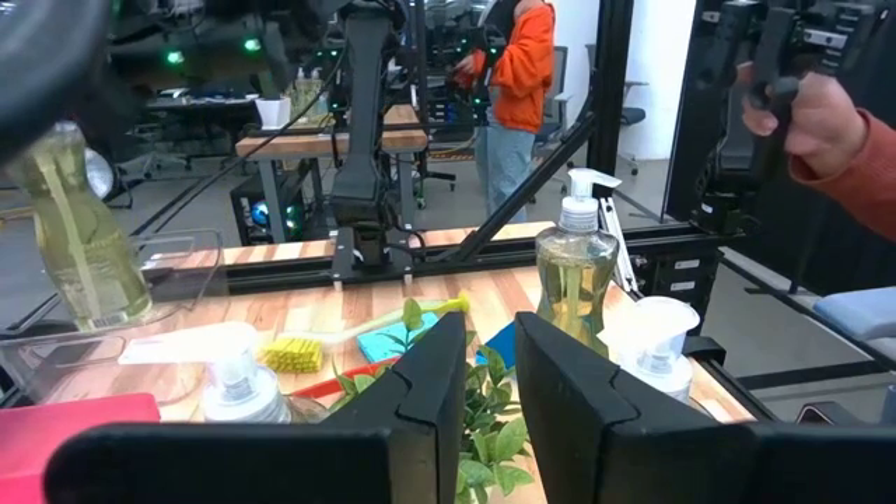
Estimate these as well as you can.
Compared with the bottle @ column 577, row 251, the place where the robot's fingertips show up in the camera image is lower.
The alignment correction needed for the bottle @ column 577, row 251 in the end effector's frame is 84 millimeters to the right and 57 millimeters down.
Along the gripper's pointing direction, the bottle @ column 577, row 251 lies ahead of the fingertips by 226 millimeters.
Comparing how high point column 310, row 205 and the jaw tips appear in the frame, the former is higher.
